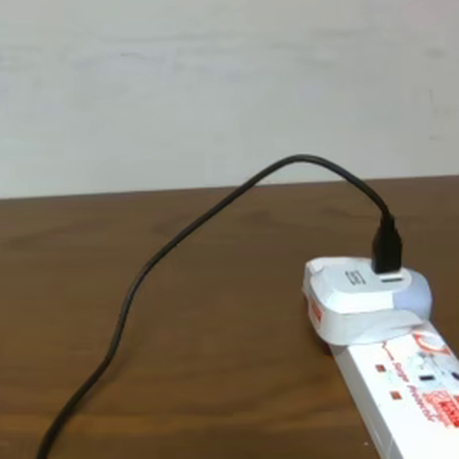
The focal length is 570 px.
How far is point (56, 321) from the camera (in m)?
0.421
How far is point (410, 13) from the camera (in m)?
0.543
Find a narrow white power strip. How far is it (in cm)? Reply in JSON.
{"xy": [412, 386], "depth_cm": 30.9}
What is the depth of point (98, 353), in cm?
38.8
